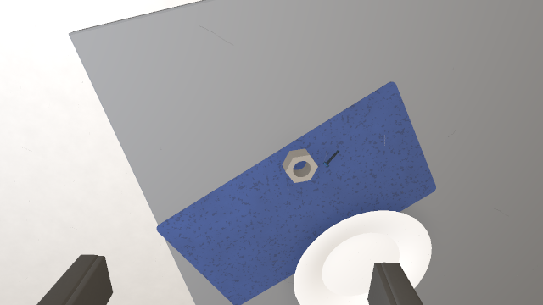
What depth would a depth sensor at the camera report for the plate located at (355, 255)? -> 56.4 cm.
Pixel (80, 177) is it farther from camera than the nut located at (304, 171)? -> Yes.
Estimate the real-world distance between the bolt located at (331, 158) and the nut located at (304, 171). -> 4.2 cm.
